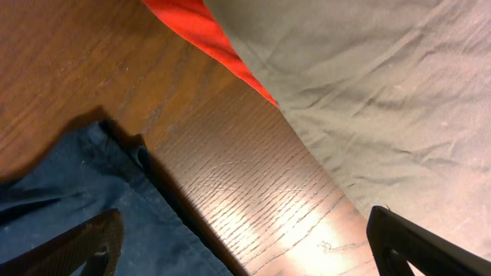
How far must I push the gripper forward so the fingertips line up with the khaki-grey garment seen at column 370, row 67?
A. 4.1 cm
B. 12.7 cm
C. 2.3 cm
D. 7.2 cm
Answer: B
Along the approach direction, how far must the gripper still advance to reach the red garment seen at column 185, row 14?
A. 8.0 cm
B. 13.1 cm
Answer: B
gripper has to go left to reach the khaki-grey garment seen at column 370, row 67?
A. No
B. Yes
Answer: A
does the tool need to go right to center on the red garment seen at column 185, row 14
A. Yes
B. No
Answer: B
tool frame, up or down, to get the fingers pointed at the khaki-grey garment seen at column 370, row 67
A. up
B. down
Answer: A
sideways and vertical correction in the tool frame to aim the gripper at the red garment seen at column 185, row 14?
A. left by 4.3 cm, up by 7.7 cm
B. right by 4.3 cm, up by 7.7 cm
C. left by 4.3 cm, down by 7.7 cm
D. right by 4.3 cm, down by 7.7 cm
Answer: A
